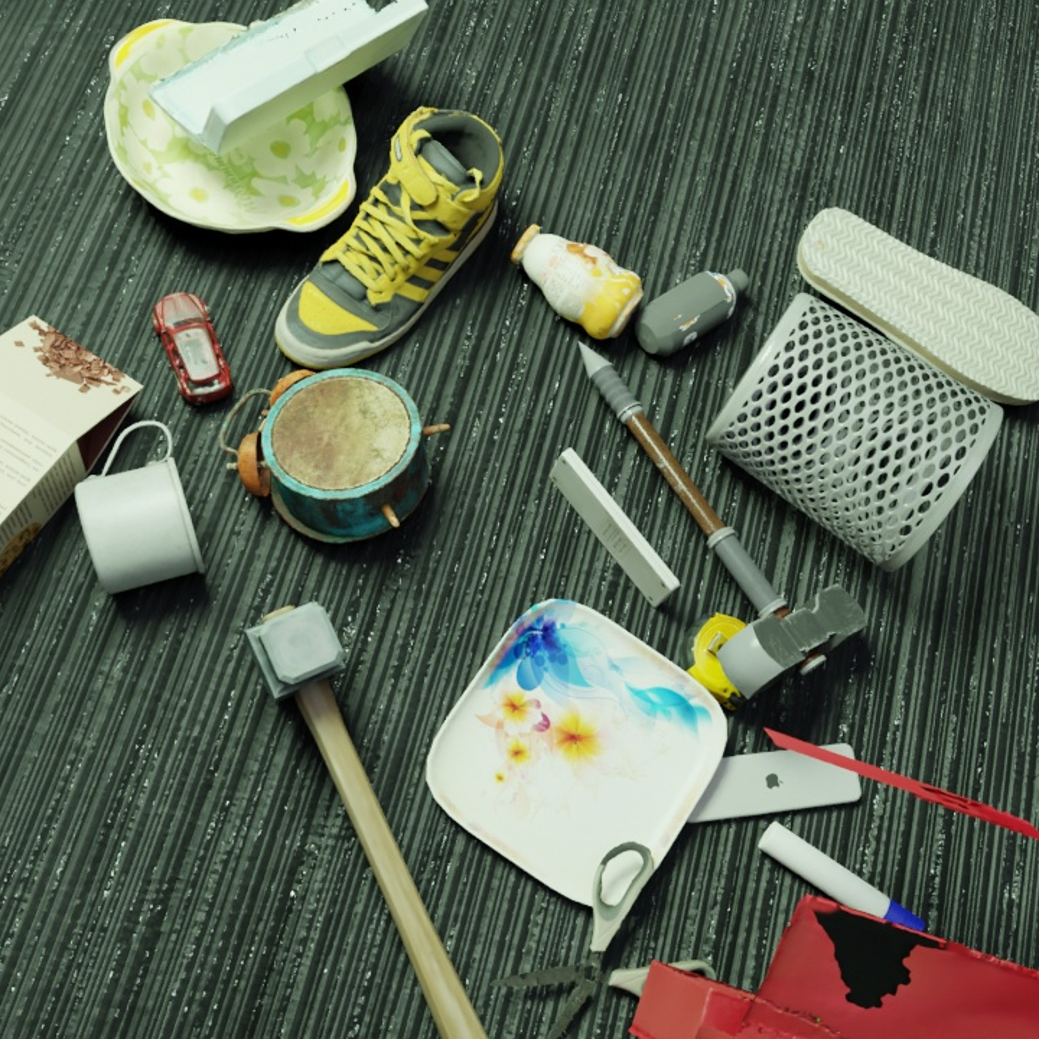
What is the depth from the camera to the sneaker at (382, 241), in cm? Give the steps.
Edge pixels: (480, 118), (315, 369)
Physical size across the line of sight: about 23.4 cm
Apparent size = sqrt((480 - 315)^2 + (369 - 118)^2) = 300 px
Focal length: about 1320 px
Depth = focal length * physical size / apparent size = 1320 * 23.4 / 300 = 103.0 cm
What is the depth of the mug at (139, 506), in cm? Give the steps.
Edge pixels: (124, 428), (163, 581)
Physical size across the line of sight: about 11.0 cm
Apparent size = sqrt((163 - 124)^2 + (581 - 428)^2) = 158 px
Depth = focal length * physical size / apparent size = 1320 * 11.0 / 158 = 91.9 cm
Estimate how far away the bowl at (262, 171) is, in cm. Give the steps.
Edge pixels: (103, 126), (354, 126)
Physical size across the line of sight: about 20.0 cm
Apparent size = 354 - 103 = 251 px
Depth = focal length * physical size / apparent size = 1320 * 20.0 / 251 = 105.2 cm
